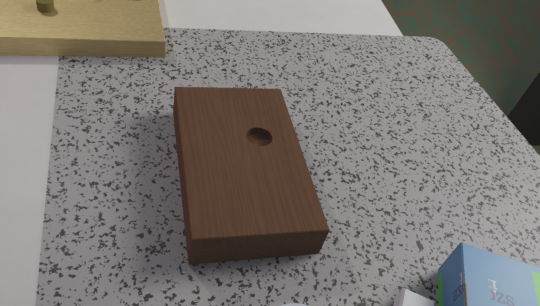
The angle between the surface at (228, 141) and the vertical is 90°.
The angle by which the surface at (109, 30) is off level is 0°.
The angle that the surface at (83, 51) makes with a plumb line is 0°.
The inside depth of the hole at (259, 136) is 6 millimeters.
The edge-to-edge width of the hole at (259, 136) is 18 millimeters.
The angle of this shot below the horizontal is 44°.
